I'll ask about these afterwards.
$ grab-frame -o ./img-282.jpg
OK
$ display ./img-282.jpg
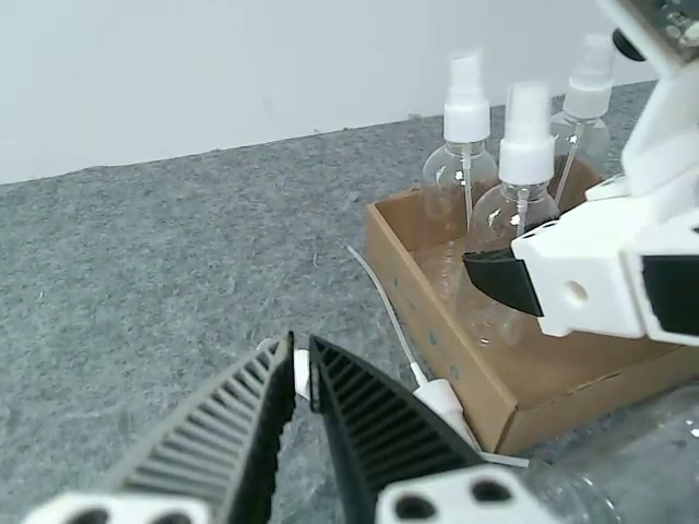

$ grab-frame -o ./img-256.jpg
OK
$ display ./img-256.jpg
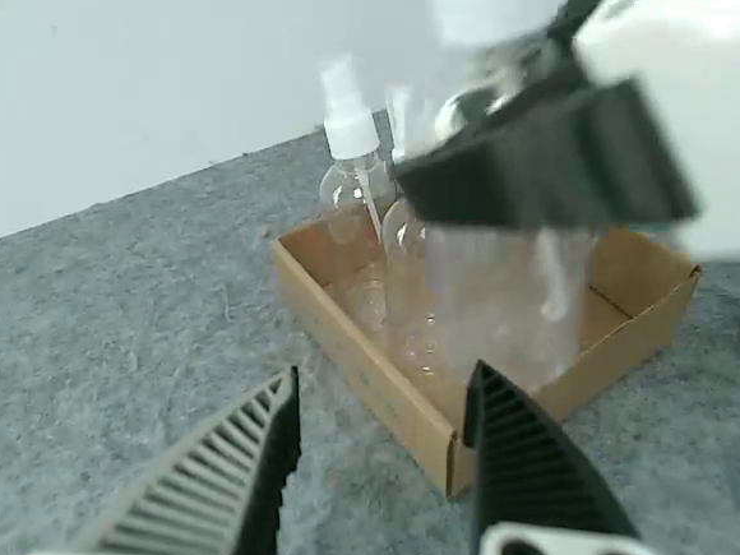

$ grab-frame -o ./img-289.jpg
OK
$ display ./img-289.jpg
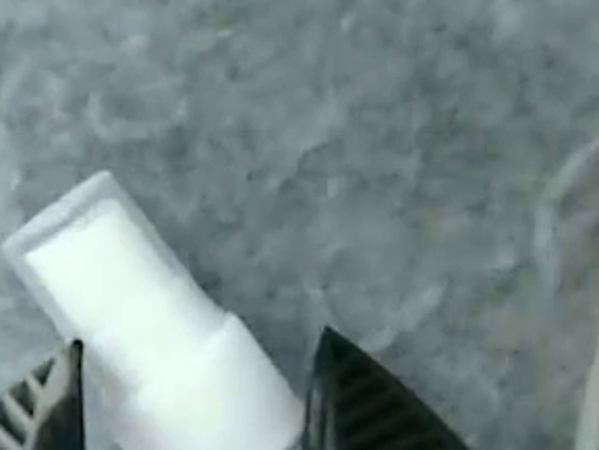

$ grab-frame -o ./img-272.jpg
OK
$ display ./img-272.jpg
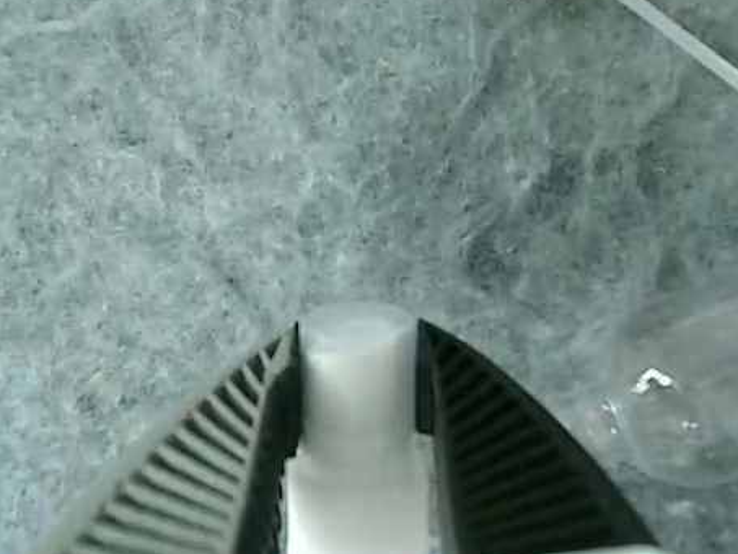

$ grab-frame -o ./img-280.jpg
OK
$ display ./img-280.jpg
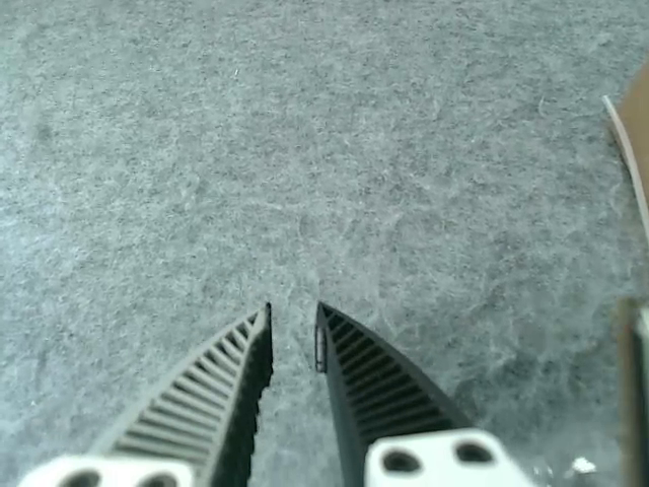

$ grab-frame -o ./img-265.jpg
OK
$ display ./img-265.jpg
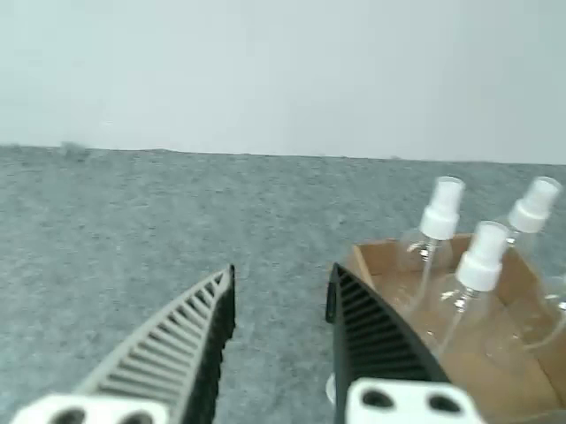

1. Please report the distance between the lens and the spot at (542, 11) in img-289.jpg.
0.135m
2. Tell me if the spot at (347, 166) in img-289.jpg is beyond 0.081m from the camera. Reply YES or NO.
YES
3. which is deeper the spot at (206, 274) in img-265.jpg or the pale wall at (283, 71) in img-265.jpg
the pale wall at (283, 71) in img-265.jpg
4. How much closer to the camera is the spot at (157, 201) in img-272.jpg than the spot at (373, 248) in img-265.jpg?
0.166m
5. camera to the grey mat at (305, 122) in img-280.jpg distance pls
0.213m
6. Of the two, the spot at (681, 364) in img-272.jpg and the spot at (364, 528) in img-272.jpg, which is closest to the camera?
the spot at (364, 528) in img-272.jpg
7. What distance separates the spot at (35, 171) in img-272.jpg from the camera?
0.171m
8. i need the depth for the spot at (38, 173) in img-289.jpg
0.125m
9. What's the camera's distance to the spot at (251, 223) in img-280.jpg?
0.189m
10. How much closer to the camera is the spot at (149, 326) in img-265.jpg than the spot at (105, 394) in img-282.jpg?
0.131m
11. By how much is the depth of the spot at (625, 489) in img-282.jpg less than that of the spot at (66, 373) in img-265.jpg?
0.060m
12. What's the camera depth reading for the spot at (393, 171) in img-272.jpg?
0.165m
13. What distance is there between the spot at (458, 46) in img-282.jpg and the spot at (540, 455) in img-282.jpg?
0.328m
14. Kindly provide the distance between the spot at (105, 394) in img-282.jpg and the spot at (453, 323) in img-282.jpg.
0.159m
